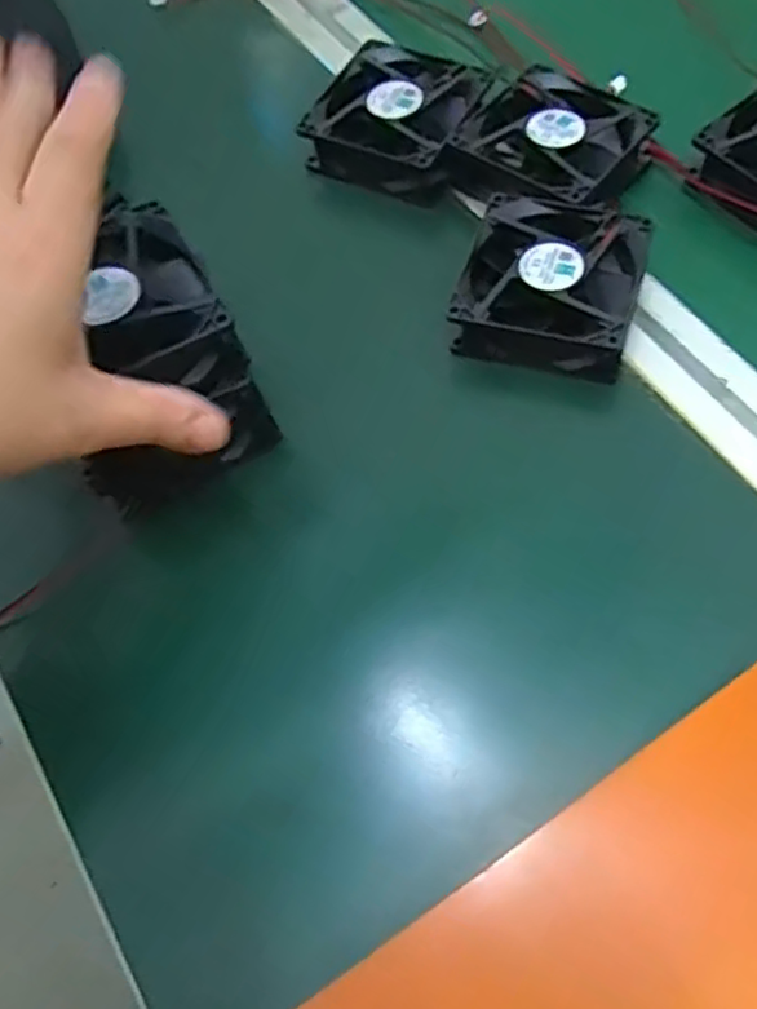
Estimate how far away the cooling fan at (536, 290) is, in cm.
38.7
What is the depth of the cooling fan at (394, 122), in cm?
44.1
